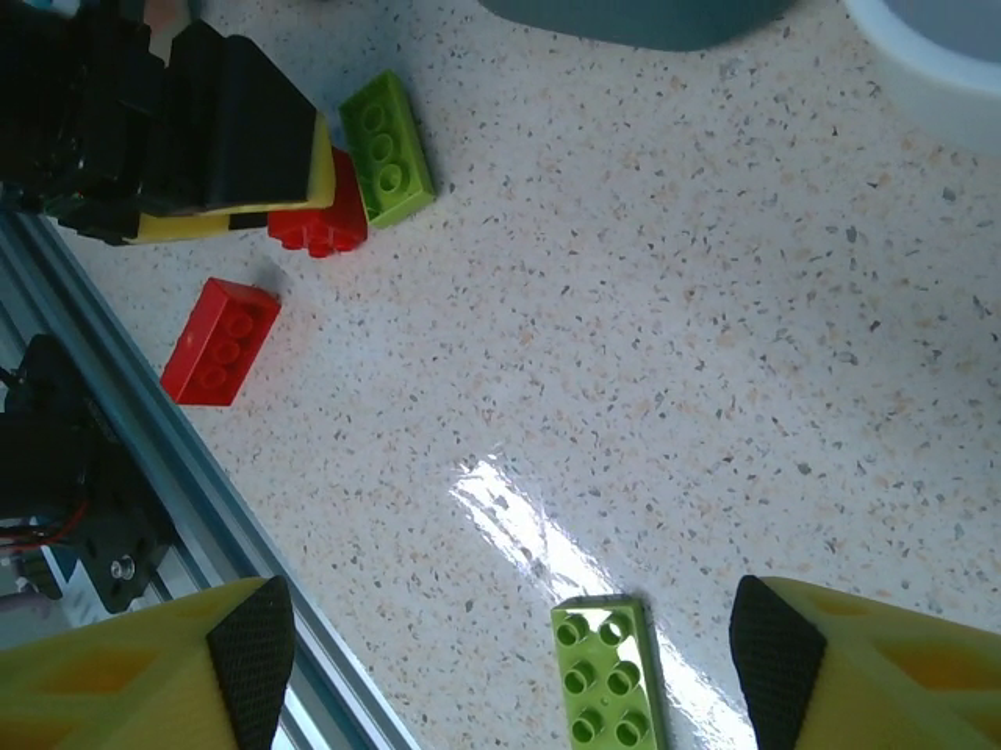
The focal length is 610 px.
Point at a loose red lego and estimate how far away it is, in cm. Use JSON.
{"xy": [221, 341], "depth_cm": 29.9}
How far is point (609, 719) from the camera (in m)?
0.206
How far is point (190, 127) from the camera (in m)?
0.201
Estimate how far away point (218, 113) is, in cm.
20.1
